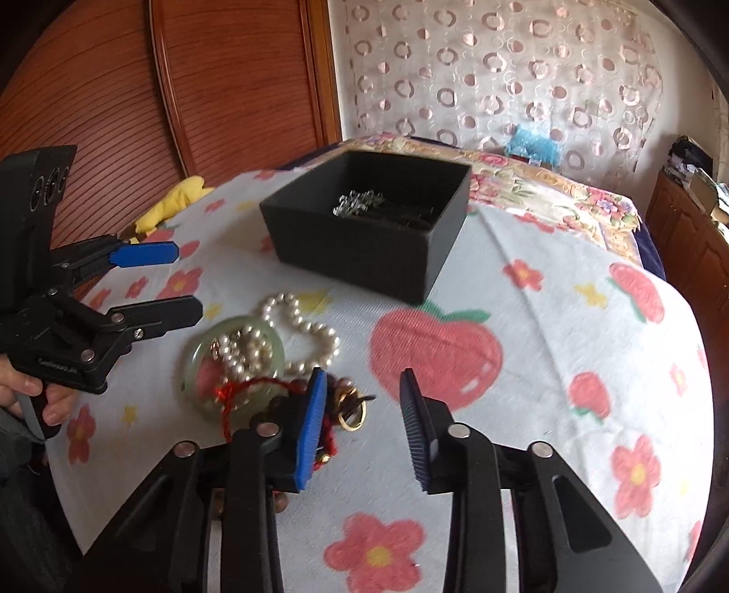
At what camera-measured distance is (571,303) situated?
17.1cm

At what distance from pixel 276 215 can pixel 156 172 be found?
2.727 ft

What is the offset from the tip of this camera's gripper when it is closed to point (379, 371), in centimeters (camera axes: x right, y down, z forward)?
(0.8, -0.1, 2.5)

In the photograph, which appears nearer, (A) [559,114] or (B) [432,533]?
(B) [432,533]

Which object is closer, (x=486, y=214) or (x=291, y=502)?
(x=291, y=502)

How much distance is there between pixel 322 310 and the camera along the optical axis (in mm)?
188

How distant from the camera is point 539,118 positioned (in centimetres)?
126.2

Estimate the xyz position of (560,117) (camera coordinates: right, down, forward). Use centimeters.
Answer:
(128.6, -124.3, 116.4)

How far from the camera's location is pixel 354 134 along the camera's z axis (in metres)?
2.04

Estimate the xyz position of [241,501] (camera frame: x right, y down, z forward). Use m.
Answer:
(-0.028, 0.044, 0.049)

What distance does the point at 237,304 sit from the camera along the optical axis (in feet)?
0.66

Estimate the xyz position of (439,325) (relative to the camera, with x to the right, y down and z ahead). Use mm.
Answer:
(48, 11, 171)

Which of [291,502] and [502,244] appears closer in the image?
[291,502]

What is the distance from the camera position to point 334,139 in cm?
201.8

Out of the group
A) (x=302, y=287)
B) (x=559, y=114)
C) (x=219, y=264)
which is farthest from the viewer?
(x=559, y=114)

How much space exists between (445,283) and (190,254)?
0.848ft

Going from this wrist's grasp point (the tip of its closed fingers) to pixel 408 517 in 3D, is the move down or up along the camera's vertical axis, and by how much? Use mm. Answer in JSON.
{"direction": "down", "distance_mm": 58}

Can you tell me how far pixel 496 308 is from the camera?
175mm

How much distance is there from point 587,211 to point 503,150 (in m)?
1.07

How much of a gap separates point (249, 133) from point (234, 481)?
3.759 feet

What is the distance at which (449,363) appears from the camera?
152 millimetres

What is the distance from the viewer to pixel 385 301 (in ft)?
0.62

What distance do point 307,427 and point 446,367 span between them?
9.5cm

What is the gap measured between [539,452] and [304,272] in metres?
0.20

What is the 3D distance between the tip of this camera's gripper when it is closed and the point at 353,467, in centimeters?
4.1

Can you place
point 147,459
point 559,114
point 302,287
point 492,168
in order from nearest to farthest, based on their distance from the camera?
point 147,459
point 302,287
point 492,168
point 559,114

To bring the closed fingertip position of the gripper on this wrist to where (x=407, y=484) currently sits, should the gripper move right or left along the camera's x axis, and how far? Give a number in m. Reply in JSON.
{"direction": "right", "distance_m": 0.019}
